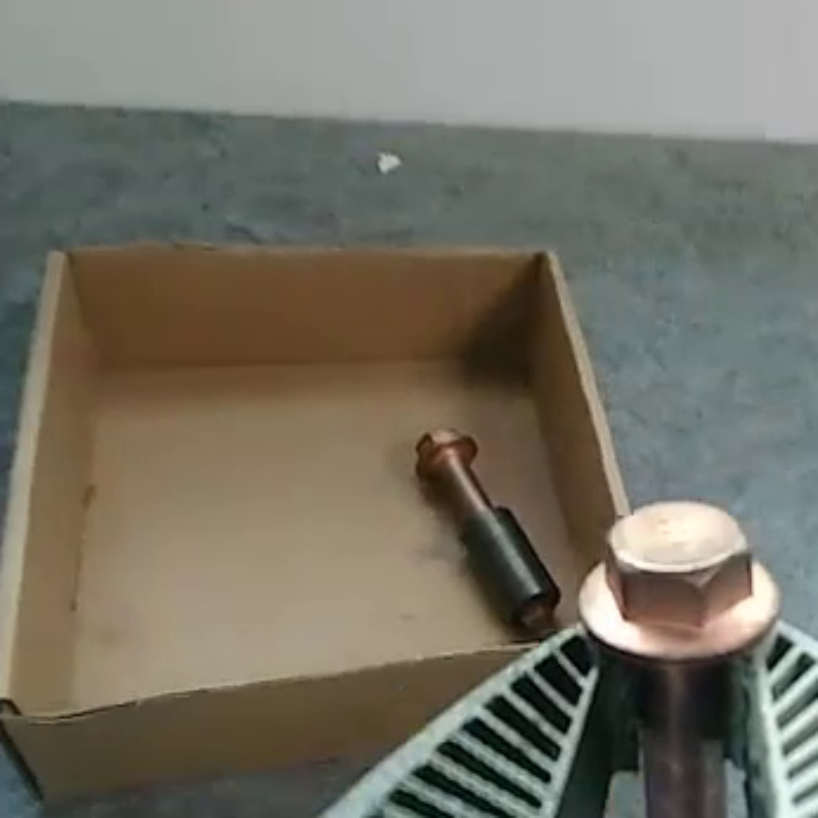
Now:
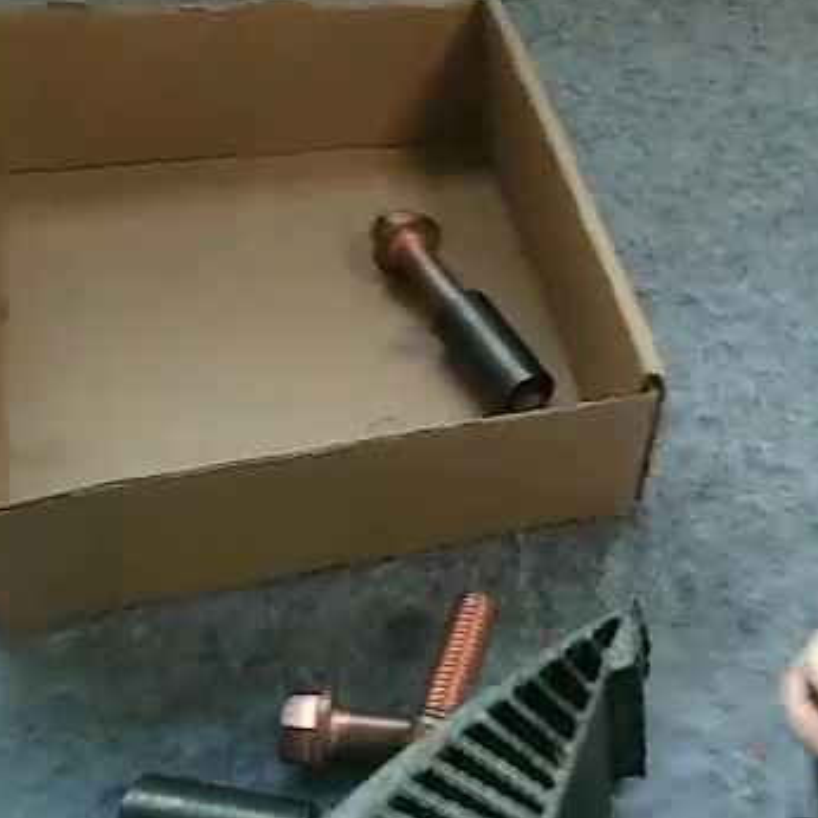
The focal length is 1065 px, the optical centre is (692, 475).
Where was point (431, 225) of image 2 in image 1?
[471, 444]
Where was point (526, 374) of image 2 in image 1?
[537, 589]
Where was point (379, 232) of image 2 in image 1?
[423, 447]
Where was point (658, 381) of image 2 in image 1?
hidden
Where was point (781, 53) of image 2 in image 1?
[796, 287]
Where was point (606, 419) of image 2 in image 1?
hidden
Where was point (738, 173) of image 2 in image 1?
[749, 399]
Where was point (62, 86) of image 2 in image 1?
[173, 306]
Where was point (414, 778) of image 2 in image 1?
on the gripper
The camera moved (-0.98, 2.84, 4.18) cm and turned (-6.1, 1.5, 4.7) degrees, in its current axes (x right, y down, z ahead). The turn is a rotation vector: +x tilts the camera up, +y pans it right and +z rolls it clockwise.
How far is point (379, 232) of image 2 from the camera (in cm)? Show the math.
In image 1: (423, 447)
Lens distortion: small
With the camera's turn undone = (423, 447) rotated by (6.1, -1.5, -4.7) degrees = (385, 356)
Parallax in y = 356 - 232 = 124 px
Pixels from centre = 356 - 475 = -119 px
Depth = (focal length * move down - pixels from centre * move ahead) / parallax = (1065 * 2.84 - (-119) * 4.18) / 124 = (3024.6 - (-497.42)) / 124 = 3522.02 / 124 = 28.4 cm
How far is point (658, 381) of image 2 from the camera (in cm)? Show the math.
In image 1: hidden, so can't triangulate
Depth ≈ 23.9 cm
